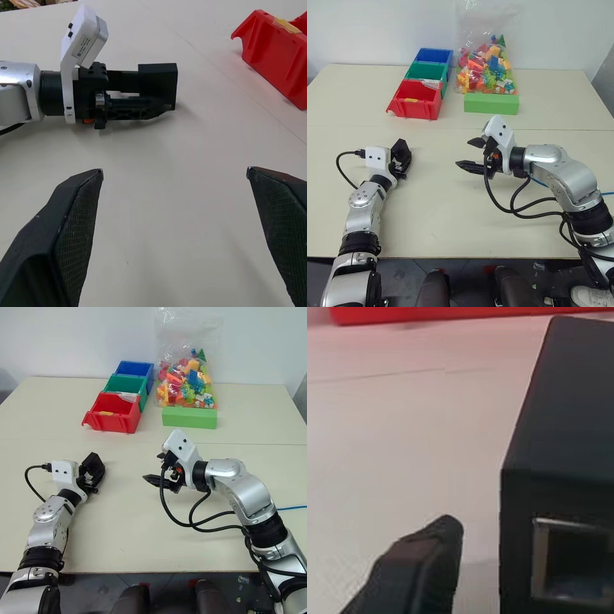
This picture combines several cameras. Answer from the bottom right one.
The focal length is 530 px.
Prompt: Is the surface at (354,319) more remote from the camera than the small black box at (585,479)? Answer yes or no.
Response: yes

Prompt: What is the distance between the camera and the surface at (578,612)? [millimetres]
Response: 75 mm

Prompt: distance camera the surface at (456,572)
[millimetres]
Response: 96 mm

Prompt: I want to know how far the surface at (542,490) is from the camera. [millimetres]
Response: 69 mm

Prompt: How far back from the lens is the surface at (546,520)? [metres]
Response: 0.070 m

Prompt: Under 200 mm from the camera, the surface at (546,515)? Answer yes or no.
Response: yes

